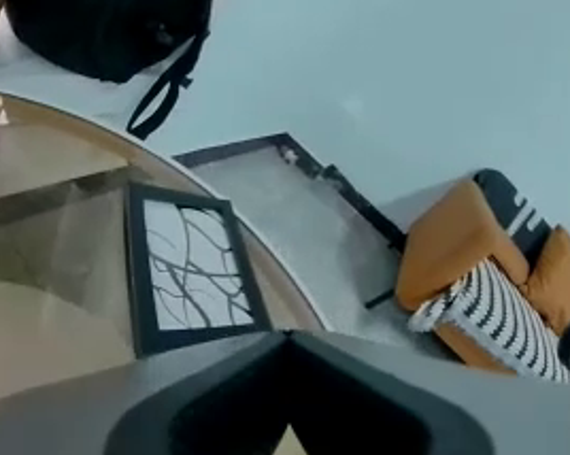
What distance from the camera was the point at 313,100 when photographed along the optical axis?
4.896 feet

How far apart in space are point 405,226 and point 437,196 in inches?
9.14

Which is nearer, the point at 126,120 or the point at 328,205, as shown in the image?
the point at 126,120

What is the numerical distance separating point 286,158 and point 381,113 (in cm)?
52.3

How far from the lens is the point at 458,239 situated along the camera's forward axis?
0.993m

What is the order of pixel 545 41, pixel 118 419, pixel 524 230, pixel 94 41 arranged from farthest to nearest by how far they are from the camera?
pixel 524 230
pixel 545 41
pixel 94 41
pixel 118 419

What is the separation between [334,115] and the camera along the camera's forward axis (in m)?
1.493

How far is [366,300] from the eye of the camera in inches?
51.26

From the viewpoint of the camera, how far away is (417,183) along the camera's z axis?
150.1 cm

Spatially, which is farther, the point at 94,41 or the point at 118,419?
the point at 94,41

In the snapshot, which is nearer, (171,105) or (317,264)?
(171,105)

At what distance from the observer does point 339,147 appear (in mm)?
1567

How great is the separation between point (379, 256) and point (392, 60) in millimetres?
932

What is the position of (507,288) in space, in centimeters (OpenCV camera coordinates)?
(89.5, 27.1, 115.5)

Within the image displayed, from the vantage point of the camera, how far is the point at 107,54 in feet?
1.283

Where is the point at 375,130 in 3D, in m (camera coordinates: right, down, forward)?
(0.437, -0.461, 1.460)

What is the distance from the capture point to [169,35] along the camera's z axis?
16.15 inches

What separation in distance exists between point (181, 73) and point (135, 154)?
0.291m

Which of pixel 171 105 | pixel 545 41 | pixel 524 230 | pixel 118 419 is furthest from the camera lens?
pixel 524 230

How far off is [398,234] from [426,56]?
89.8cm

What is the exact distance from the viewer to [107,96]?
510mm

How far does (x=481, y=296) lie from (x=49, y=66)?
131.0 centimetres

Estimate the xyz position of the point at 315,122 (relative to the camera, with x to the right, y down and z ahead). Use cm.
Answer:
(15.4, -52.7, 154.3)
